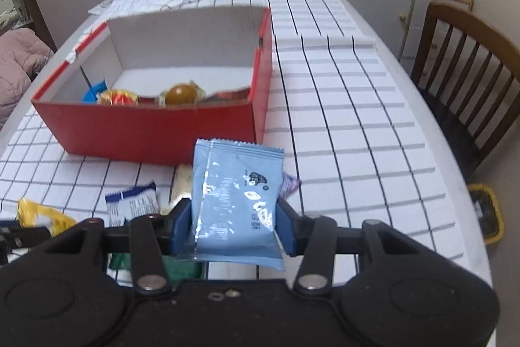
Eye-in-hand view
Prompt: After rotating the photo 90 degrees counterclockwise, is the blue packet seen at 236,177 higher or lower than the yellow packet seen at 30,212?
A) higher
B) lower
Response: A

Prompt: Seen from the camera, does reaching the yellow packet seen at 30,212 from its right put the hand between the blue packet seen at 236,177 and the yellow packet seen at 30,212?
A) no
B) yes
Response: B

